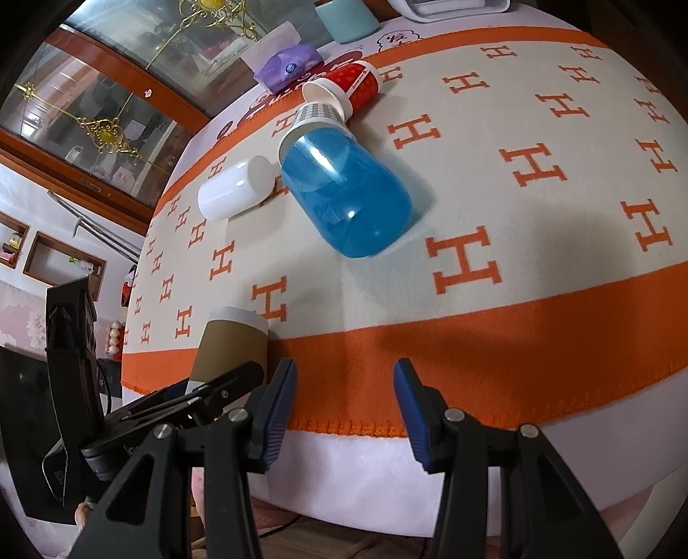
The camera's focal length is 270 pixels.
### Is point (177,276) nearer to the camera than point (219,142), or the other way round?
point (177,276)

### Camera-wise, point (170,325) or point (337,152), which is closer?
point (337,152)

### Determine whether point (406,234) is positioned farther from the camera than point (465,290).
yes

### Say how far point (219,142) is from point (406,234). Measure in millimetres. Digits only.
536

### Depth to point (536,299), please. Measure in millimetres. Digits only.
133

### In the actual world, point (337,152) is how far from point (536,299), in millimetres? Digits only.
169

